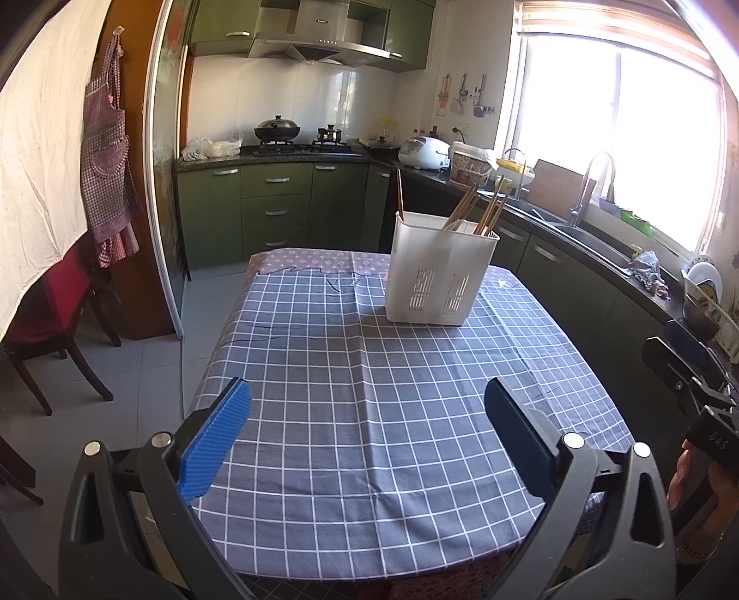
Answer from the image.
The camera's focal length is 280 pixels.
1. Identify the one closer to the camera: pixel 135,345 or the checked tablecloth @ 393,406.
The checked tablecloth @ 393,406.
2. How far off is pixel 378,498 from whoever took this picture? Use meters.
0.213 m.
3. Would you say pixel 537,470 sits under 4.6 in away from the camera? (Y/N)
Y.
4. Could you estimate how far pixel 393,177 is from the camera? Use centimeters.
161.3 cm.
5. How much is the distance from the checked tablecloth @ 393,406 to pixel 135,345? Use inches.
59.9 in.
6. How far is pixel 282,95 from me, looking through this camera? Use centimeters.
169.7 cm.
